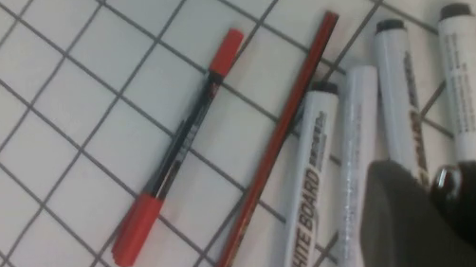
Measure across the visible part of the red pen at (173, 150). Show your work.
Physical span ≈ 13.7 cm
Opposite edges: (117, 264), (235, 29)
Apparent span = √((235 − 117)² + (264 − 29)²) = 263 px
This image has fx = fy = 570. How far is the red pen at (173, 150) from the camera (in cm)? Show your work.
Depth = focal length × physical span ÷ apparent span = 570 × 13.7 ÷ 263 = 29.7 cm
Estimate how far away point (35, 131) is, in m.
0.350
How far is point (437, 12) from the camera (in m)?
0.274
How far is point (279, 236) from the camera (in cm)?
28.0
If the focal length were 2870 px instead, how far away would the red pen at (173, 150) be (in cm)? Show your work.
Depth = focal length × physical span ÷ apparent span = 2870 × 13.7 ÷ 263 = 149.5 cm
